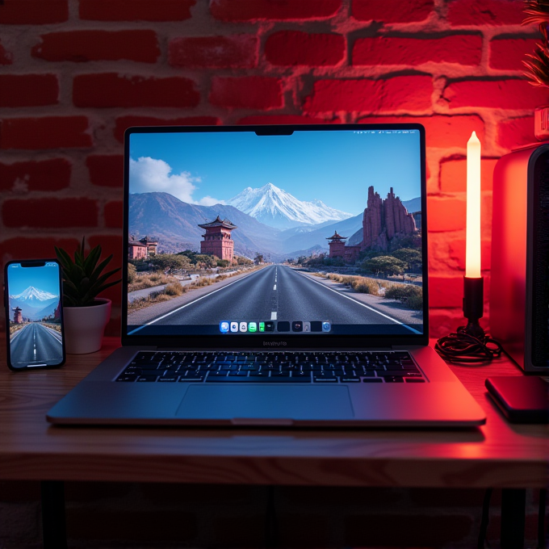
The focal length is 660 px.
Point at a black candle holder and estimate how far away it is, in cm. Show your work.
Position in the image: (473, 306)
Endpoints: (473, 278), (474, 337)
Apparent size = sqrt((474 - 473)**2 + (337 - 278)**2) = 59 px
Real size ~ 7.4 cm
Distance from the camera = focal length * real size / apparent size = 660 * 7.4 / 59 = 82.8 cm
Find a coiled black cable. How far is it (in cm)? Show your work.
Position in the image: (467, 348)
Endpoints: (434, 345), (502, 350)
Apparent size = sqrt((502 - 434)**2 + (350 - 345)**2) = 68 px
Real size ~ 8.2 cm
Distance from the camera = focal length * real size / apparent size = 660 * 8.2 / 68 = 79.6 cm
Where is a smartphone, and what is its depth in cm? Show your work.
Position in the image: (34, 314)
Endpoints: (31, 261), (35, 367)
Apparent size = sqrt((35 - 31)**2 + (367 - 261)**2) = 106 px
Real size ~ 12.5 cm
Distance from the camera = focal length * real size / apparent size = 660 * 12.5 / 106 = 77.8 cm
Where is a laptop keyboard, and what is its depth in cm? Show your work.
Position in the image: (271, 368)
Endpoints: (126, 368), (419, 370)
Apparent size = sqrt((419 - 126)**2 + (370 - 368)**2) = 293 px
Real size ~ 31.6 cm
Distance from the camera = focal length * real size / apparent size = 660 * 31.6 / 293 = 71.2 cm
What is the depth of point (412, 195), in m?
0.798
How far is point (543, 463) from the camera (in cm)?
56.9
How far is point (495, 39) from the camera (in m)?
0.893
